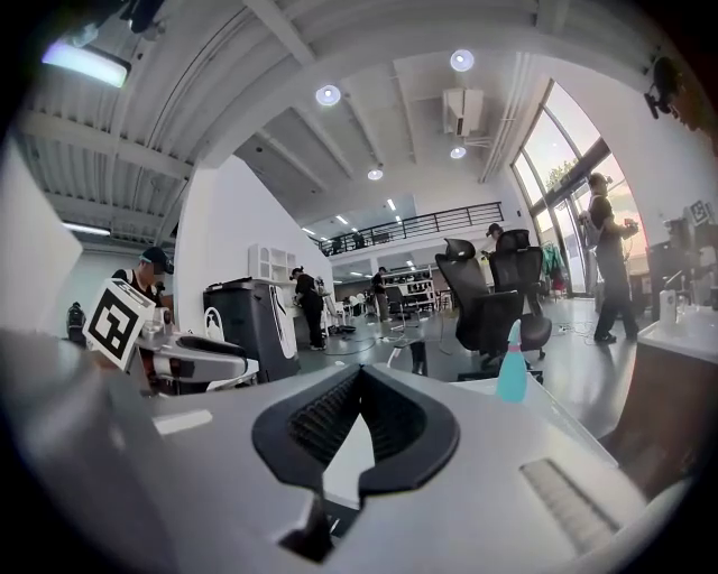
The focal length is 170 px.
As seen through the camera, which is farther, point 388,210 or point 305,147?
point 388,210

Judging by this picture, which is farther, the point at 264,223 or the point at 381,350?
the point at 264,223

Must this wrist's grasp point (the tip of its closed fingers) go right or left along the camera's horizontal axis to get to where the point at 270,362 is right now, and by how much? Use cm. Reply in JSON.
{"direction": "left", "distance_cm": 78.5}

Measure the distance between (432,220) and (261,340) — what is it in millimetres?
6123

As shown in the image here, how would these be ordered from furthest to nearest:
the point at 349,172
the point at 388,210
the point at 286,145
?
1. the point at 388,210
2. the point at 349,172
3. the point at 286,145

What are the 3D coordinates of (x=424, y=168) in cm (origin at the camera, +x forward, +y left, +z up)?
(541.5, -230.4, 422.9)

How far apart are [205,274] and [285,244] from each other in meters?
1.876

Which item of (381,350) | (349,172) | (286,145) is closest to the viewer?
(381,350)

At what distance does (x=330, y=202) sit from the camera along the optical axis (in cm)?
660.8

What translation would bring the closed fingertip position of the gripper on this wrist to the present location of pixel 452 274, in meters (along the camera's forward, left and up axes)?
(0.983, -0.628, 0.108)

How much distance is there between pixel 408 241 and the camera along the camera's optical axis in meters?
5.632

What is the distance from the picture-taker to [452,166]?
5.059 m

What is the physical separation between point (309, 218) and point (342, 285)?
3294 mm

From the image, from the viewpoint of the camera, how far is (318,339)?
279.7 cm

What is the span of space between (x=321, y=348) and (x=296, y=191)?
6.430 m

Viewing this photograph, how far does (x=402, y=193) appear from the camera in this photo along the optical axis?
19.161ft

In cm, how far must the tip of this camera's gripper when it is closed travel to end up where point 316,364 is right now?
226.7

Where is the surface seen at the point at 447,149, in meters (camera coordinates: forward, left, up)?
(4.601, -2.908, 4.577)

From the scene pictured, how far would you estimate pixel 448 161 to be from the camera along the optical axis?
5.093 m

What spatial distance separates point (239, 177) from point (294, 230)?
1.694m

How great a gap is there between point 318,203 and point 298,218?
1.101 metres

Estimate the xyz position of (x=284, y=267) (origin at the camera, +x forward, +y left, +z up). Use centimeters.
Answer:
(308.6, 150.9, 28.5)

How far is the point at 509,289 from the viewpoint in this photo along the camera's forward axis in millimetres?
1073

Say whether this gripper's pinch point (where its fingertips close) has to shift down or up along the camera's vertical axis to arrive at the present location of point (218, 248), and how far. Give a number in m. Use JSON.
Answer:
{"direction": "up", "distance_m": 0.528}

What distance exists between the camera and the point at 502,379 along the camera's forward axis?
0.341 m

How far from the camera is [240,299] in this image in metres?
1.216
